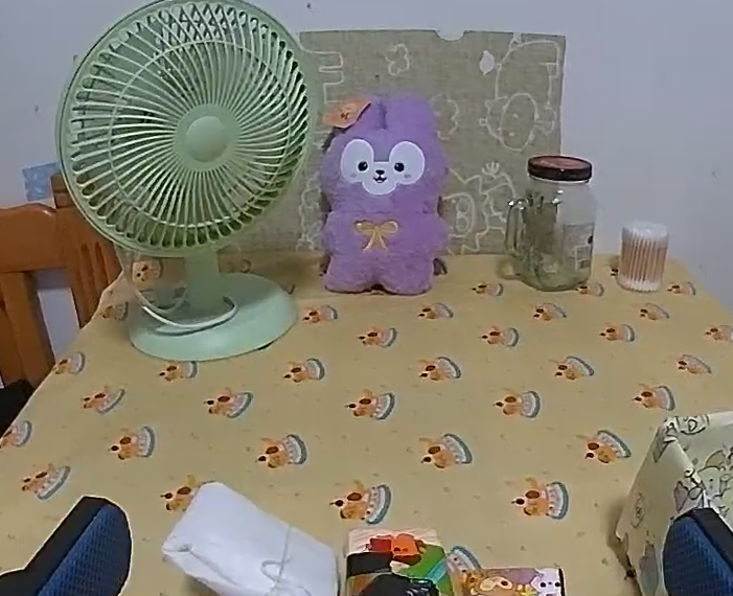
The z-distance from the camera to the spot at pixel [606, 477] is 16 inches.
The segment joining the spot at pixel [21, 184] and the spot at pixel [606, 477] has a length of 29 inches.
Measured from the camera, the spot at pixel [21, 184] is 29 inches away.
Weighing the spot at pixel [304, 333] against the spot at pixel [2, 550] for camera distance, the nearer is the spot at pixel [2, 550].
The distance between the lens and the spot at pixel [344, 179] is 27 inches.
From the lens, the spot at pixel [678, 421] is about 12 inches away.
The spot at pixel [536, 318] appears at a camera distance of 25 inches.
